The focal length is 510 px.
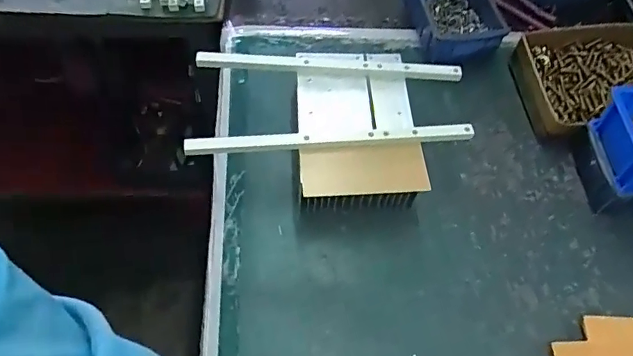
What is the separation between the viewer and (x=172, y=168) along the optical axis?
107.5 centimetres

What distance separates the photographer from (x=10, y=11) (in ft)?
2.257

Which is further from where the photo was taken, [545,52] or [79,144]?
[79,144]

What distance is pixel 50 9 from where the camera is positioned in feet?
2.254

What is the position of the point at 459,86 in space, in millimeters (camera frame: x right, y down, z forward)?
(181, -116, 651)

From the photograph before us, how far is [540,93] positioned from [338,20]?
287 millimetres

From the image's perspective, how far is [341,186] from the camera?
1.613 feet

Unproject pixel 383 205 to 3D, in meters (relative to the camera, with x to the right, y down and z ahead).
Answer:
(0.072, 0.030, 0.549)

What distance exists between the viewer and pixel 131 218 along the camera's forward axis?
3.837ft

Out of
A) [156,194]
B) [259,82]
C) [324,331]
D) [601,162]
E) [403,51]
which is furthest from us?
[156,194]

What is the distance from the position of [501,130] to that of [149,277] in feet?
3.020

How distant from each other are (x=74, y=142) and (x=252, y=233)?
0.887 m

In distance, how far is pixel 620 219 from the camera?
0.560 metres

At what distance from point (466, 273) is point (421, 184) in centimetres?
10.2

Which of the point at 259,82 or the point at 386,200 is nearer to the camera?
the point at 386,200

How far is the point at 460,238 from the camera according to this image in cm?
53.5

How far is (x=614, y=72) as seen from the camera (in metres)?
0.655

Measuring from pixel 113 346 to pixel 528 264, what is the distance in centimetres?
40.2

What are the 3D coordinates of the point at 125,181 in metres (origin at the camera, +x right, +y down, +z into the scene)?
(-0.419, 0.008, 1.125)

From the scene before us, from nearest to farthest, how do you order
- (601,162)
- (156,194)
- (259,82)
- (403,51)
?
(601,162) < (259,82) < (403,51) < (156,194)

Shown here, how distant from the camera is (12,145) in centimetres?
118.2

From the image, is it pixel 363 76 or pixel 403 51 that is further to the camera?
pixel 403 51

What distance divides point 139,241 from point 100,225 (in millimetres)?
97
